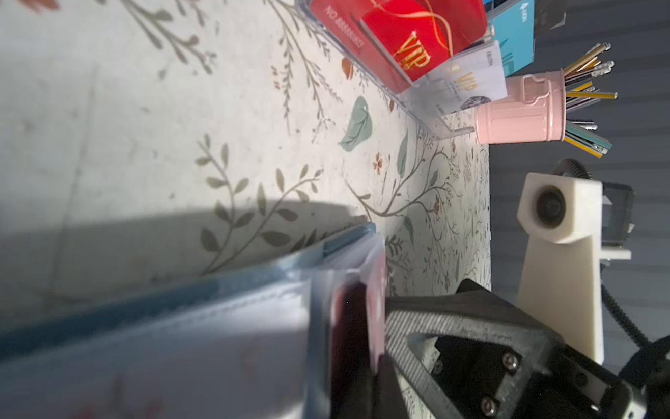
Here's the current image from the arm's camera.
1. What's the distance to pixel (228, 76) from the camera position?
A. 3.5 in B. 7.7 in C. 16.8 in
A.
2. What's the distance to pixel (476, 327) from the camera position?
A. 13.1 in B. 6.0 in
B.
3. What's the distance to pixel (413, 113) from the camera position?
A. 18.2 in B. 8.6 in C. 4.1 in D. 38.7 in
B.
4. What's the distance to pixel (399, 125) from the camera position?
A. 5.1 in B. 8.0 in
B.
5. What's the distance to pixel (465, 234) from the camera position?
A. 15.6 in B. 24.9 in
A.
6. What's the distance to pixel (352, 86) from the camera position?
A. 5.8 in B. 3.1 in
A.
